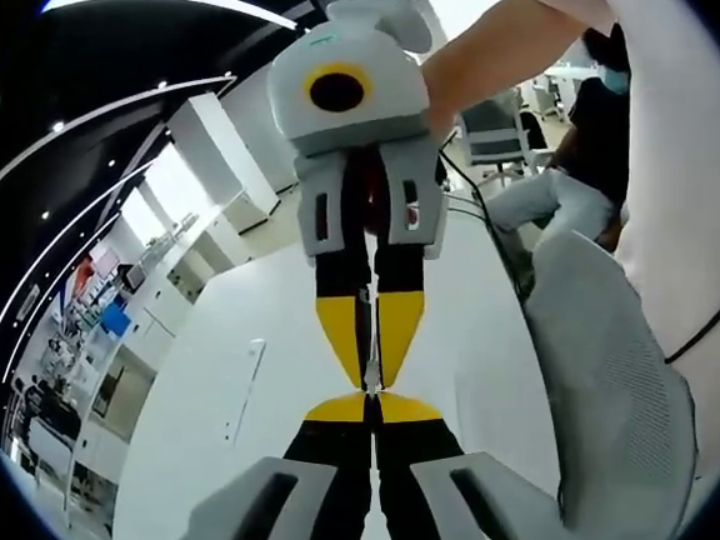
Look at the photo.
- what's the real distance the flat narrow plate located at (243, 388) to the spot at (259, 125)
In inches, please. Digits only.
= 198.9
- Can you measure the spot at (238, 383) to the spot at (470, 358) in inches? Digits only.
= 20.6
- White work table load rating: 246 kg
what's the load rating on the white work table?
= 246 kg
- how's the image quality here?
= It's well lit but a bit soft, with strong fisheye distortion and dark corners.
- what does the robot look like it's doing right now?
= Two grippers are meeting tip to tip above a white surface, possibly holding or passing a small item.
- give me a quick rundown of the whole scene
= Wide fisheye view of a bright indoor workspace that looks like a lab or office. Two grey grippers with black and yellow fingers meet over a white table, and someone's arm reaches in from the upper right. Behind are white cabinets, cluttered counters, chairs and a seated person in a dark top and face mask.
